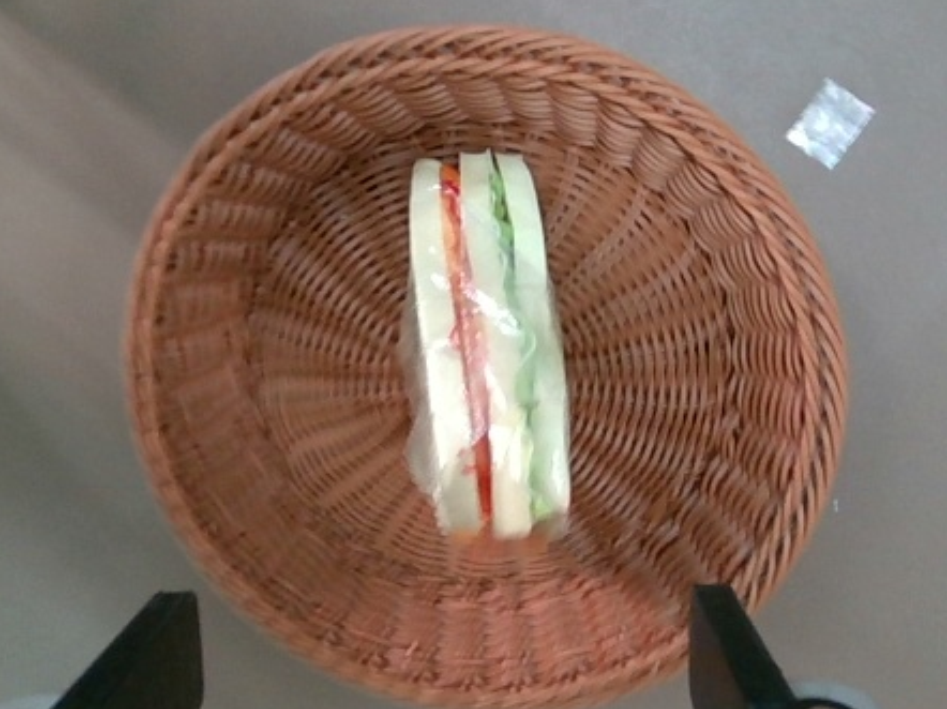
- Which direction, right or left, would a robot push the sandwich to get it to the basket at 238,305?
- left
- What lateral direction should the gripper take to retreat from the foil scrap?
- left
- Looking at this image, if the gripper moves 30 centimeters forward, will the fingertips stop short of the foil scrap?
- no
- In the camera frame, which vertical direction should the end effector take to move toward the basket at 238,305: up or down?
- up
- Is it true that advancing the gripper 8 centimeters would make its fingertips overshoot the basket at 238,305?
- no
